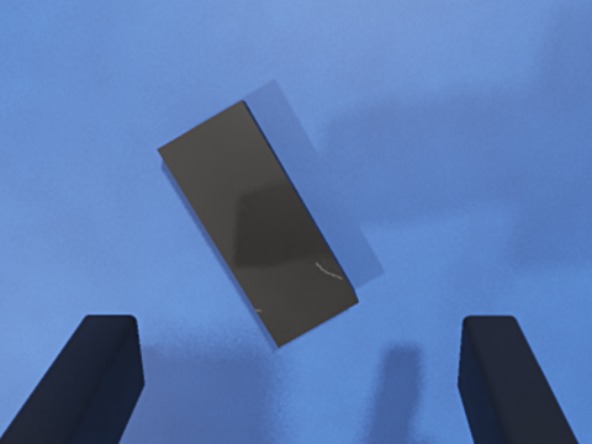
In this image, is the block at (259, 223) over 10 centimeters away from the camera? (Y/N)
Y
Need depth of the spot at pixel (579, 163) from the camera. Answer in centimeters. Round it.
18 centimeters
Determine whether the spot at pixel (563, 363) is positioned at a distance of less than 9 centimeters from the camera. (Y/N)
N
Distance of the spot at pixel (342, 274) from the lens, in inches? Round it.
7 inches
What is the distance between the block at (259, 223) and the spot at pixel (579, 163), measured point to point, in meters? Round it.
0.09 meters
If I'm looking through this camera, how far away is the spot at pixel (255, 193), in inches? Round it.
7 inches
